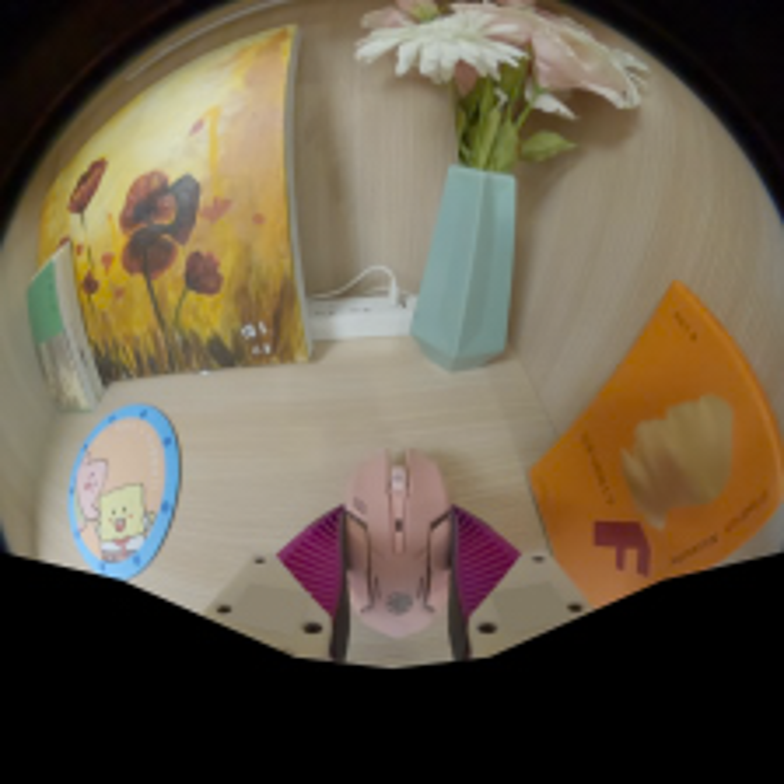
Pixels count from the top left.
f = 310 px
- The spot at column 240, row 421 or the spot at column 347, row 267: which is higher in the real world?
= spot at column 347, row 267
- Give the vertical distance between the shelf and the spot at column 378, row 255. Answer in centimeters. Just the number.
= 7.2
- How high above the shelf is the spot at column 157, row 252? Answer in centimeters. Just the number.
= 15.1
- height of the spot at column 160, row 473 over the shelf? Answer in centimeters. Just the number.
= 0.0
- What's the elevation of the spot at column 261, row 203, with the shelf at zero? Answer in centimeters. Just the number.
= 17.1
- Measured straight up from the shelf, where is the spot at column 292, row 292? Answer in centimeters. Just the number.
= 8.5
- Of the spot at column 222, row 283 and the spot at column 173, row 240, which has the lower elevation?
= spot at column 222, row 283
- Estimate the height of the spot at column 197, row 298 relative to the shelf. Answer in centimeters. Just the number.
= 9.3
